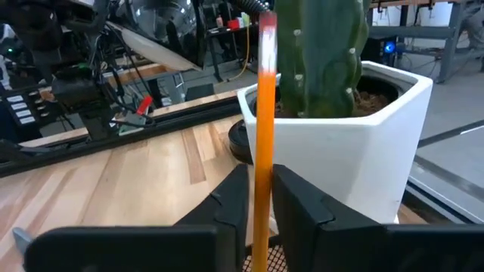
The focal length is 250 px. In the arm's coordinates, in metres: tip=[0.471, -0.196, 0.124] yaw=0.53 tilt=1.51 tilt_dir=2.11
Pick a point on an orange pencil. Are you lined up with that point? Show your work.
Orange pencil: pixel (264, 113)
Where the gripper would land if lowered vertically: (264, 175)
Error right in the image ~ 0.005 m
Error up in the image ~ 0.001 m
Image right, in the arm's axes = (cos(yaw), sin(yaw)) = (cos(0.53), sin(0.53)) = (0.863, 0.506)
Image up, in the arm's axes = (-sin(yaw), cos(yaw)) = (-0.506, 0.863)
Move = error right * image right + error up * image up = 0.005 * (0.863, 0.506) + 0.001 * (-0.506, 0.863) = (0.004, 0.003) m
New position = tip + move = (0.471, -0.196) + (0.004, 0.003) = (0.475, -0.193) m
Length of the move = sqrt(0.004**2 + 0.003**2) = 0.005 m
Lined up (within 0.02 m)? 0.005 < 0.02, so yes
